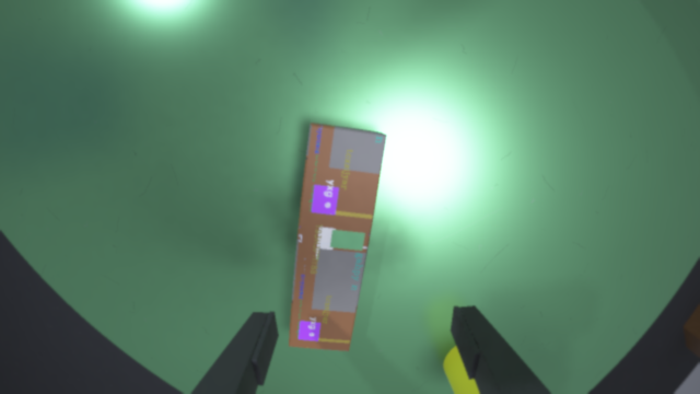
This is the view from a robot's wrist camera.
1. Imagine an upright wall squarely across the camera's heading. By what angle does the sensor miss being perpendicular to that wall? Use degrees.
16
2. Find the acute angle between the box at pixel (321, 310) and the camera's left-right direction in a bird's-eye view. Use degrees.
82
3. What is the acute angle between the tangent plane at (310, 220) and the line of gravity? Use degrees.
90
